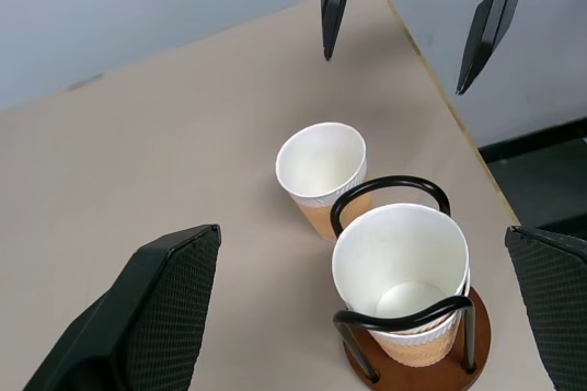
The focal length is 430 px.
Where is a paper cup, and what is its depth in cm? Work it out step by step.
Position in the image: (320, 163)
Opposite edges: (300, 208), (342, 124)
Span in the image = √((342 - 300)² + (208 - 124)²) = 94 px
Actual span ≈ 7.7 cm
Depth = focal length × actual span / span in the image = 430 × 7.7 / 94 = 35.2 cm
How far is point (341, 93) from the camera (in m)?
0.489
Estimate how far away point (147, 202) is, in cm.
47.1
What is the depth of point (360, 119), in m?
0.458
